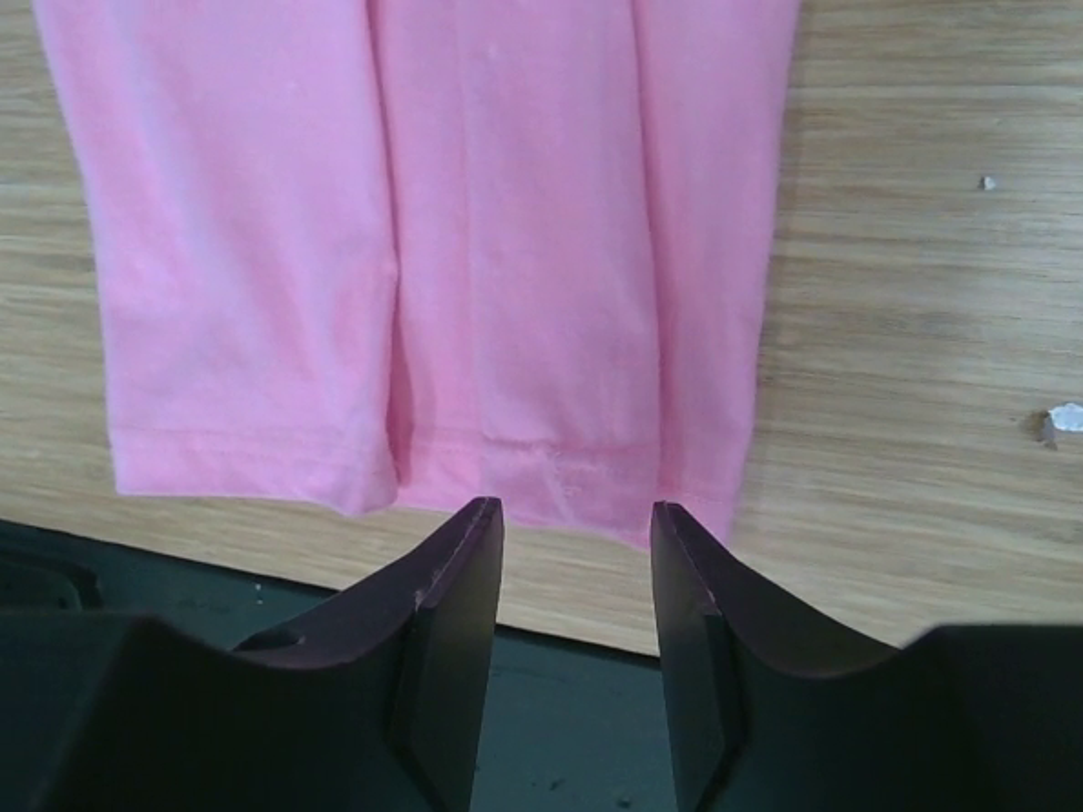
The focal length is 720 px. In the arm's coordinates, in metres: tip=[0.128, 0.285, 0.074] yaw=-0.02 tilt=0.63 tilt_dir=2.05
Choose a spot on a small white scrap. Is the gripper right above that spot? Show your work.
Small white scrap: pixel (1071, 418)
Where the gripper would land: (640, 441)
Offset right in the picture ≈ 0.105 m
Offset up in the picture ≈ 0.014 m
Picture right, in the arm's axes = (cos(yaw), sin(yaw)) = (cos(-0.02), sin(-0.02)) = (1.000, -0.020)
Picture up, in the arm's axes = (-sin(yaw), cos(yaw)) = (0.020, 1.000)
Move = offset right × picture right + offset up × picture up = 0.105 × (1.000, -0.020) + 0.014 × (0.020, 1.000) = (0.105, 0.012) m
Target = tip + move = (0.128, 0.285) + (0.105, 0.012) = (0.233, 0.297) m
Length of the move = √(0.105² + 0.012²) = 0.106 m
Lined up (within 0.02 m)? 0.106 ≥ 0.02, so no
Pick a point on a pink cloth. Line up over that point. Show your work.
Pink cloth: pixel (434, 250)
Where the gripper would land: (640, 441)
Offset right in the picture ≈ -0.063 m
Offset up in the picture ≈ 0.049 m
Picture right, in the arm's axes = (cos(yaw), sin(yaw)) = (cos(-0.02), sin(-0.02)) = (1.000, -0.020)
Picture up, in the arm's axes = (-sin(yaw), cos(yaw)) = (0.020, 1.000)
Move = offset right × picture right + offset up × picture up = -0.063 × (1.000, -0.020) + 0.049 × (0.020, 1.000) = (-0.062, 0.050) m
Target = tip + move = (0.128, 0.285) + (-0.062, 0.050) = (0.066, 0.335) m
Length of the move = √((-0.062)² + 0.050²) = 0.080 m
Lined up to begin with (within 0.02 m)? 0.080 ≥ 0.02, so no
